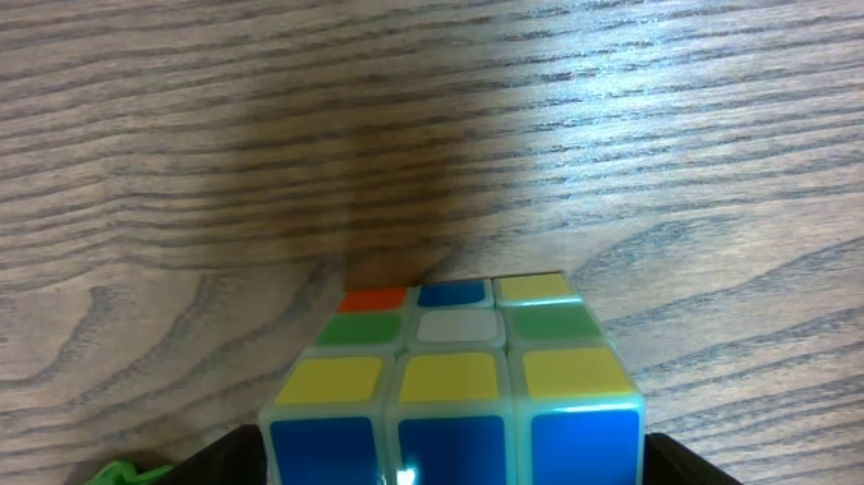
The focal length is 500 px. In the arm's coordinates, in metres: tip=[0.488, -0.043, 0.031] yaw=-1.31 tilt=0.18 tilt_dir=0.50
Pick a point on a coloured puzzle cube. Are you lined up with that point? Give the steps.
Coloured puzzle cube: at (454, 403)
Where the gripper would land: (450, 449)
Error right in the image ≈ 0.002 m
Error up in the image ≈ 0.022 m
Image right, in the arm's axes = (cos(yaw), sin(yaw)) = (cos(-1.31), sin(-1.31)) = (0.258, -0.966)
Image up, in the arm's axes = (-sin(yaw), cos(yaw)) = (0.966, 0.258)
Move = error right × image right + error up × image up = 0.002 × (0.258, -0.966) + 0.022 × (0.966, 0.258) = (0.022, 0.004) m
New position = tip + move = (0.488, -0.043) + (0.022, 0.004) = (0.510, -0.039) m
Length of the move = √(0.022² + 0.004²) = 0.022 m
Lined up (within 0.02 m)? 0.022 ≥ 0.02, so no
